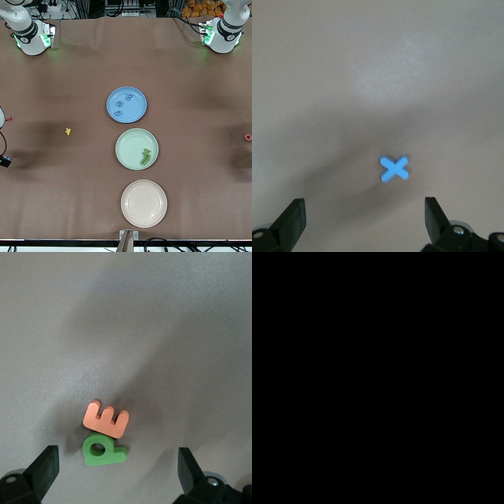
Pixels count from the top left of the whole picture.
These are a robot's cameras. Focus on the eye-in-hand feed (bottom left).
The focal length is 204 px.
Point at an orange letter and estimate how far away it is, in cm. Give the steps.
Location: (105, 420)
Edge pixels: (85, 411), (126, 427)
Size in pixels = √((126 - 85)² + (427 - 411)²) = 44 px
Physical size ≈ 3.2 cm
Depth = focal length · physical size / size in pixels = 204 · 3.2 / 44 = 14.8 cm
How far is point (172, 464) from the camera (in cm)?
16.4
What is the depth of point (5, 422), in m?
0.161
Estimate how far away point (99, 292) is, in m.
0.148
